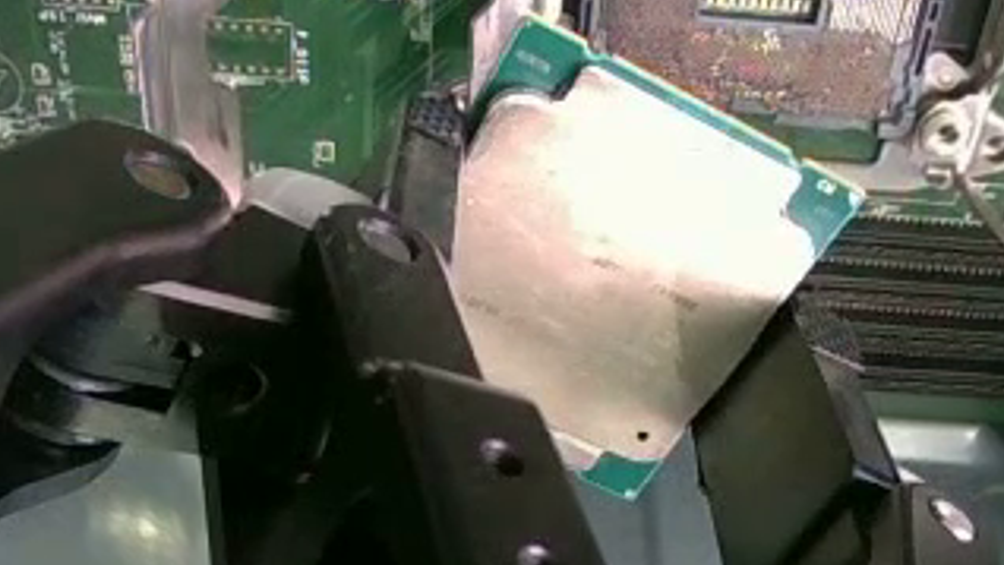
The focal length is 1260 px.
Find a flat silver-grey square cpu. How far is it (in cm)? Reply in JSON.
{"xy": [620, 222], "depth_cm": 14.7}
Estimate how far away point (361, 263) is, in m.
0.111
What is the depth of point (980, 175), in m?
0.223
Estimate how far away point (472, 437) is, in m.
0.090
